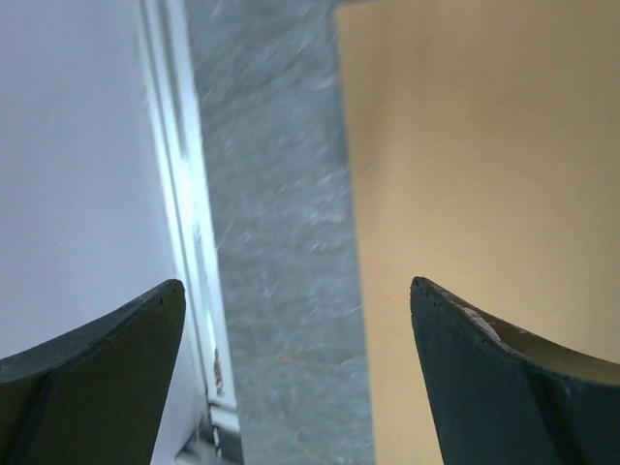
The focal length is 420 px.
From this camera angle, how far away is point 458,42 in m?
0.20

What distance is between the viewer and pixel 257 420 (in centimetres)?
36.3

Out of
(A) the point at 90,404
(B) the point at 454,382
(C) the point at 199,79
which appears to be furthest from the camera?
(C) the point at 199,79

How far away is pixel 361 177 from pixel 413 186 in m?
0.03

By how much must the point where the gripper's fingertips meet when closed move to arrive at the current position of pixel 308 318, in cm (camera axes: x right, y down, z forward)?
(0.4, 4.2, 15.0)

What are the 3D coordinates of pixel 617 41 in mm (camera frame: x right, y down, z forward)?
(129, -80, 177)

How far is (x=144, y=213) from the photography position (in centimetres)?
35.3

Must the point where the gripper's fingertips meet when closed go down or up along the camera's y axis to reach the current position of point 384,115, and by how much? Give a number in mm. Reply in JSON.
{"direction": "up", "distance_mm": 81}

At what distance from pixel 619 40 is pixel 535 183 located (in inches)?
2.64

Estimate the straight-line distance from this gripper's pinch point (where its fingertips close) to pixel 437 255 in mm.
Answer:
121

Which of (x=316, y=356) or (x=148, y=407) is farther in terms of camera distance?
(x=316, y=356)

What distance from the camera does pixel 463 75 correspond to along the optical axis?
0.666ft

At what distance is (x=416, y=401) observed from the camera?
0.28 m

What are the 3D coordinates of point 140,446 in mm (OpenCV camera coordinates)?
(-43, 54, 105)

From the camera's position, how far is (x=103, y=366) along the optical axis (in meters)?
0.09

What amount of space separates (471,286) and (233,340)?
19.0 cm

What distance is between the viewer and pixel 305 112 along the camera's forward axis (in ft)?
0.80

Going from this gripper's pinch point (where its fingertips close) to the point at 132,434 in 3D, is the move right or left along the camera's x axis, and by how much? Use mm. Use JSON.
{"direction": "left", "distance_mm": 38}

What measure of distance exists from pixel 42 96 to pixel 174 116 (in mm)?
84

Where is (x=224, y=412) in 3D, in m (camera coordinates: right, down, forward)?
(-0.084, 0.175, 0.404)

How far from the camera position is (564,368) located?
7.1 cm

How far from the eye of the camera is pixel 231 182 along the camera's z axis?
281 mm

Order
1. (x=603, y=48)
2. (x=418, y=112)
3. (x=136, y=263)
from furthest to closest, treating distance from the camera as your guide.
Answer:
(x=136, y=263)
(x=418, y=112)
(x=603, y=48)

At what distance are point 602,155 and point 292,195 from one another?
16.3 cm

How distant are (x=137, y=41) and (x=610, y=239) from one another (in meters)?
0.34

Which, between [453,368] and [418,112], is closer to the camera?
[453,368]

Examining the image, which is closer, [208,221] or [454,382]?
[454,382]
